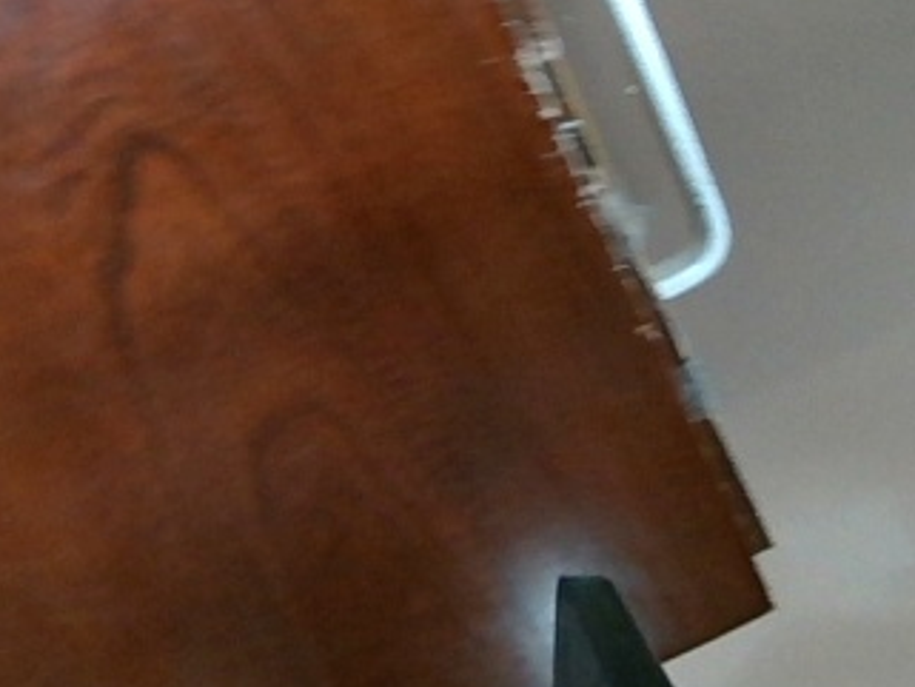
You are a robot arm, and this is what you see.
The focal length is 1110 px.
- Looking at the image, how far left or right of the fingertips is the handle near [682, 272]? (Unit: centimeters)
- Right 19.2 cm.
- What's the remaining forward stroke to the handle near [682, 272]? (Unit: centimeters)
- 36.6 cm.
